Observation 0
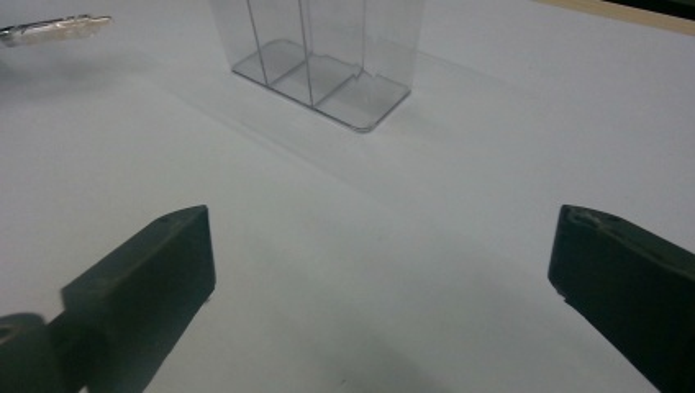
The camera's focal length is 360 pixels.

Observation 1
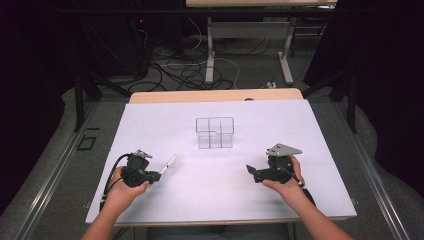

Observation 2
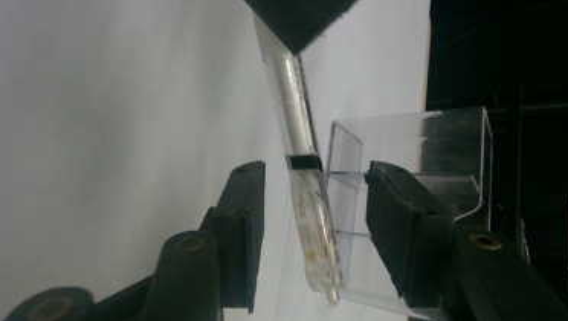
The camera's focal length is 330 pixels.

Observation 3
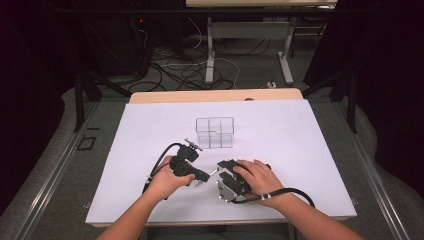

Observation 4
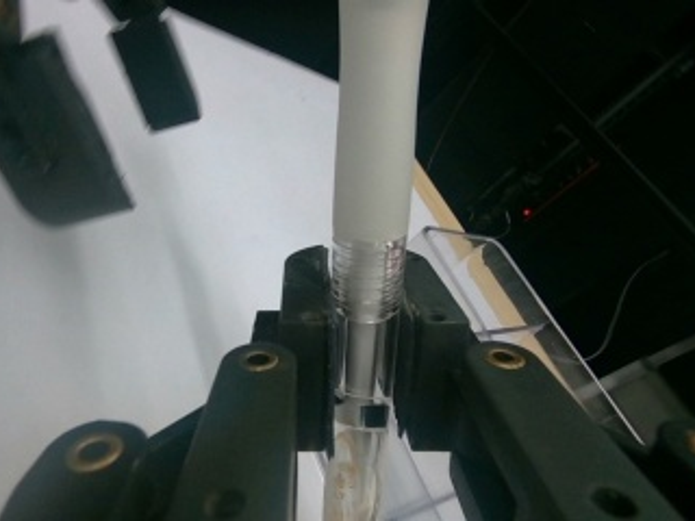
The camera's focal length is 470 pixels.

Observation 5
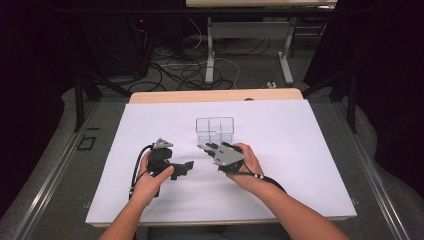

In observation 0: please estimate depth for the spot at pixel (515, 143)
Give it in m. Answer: Approx. 0.216 metres.
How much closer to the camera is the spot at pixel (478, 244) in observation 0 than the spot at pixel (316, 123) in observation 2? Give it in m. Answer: 0.064 metres.
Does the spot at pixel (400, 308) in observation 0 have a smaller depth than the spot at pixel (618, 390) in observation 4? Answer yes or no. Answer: Yes.
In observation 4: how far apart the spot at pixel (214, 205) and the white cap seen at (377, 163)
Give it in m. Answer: Approx. 0.214 metres.
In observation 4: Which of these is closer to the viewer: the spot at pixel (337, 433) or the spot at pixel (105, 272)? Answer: The spot at pixel (337, 433).
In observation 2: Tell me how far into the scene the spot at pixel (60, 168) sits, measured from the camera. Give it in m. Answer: Approx. 0.107 metres.
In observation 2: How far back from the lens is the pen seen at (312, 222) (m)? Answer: Approx. 0.105 metres.
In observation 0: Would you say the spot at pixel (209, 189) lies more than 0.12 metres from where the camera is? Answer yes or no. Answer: Yes.
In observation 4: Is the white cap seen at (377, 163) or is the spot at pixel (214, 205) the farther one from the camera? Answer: The spot at pixel (214, 205).
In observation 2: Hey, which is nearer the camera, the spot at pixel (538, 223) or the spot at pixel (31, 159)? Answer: The spot at pixel (31, 159).
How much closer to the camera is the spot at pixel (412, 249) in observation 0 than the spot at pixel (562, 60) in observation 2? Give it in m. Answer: 1.171 metres.
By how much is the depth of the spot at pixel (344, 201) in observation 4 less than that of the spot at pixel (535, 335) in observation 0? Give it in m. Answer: 0.064 metres.
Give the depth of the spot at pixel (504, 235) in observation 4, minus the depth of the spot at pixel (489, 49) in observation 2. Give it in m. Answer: 0.793 metres.
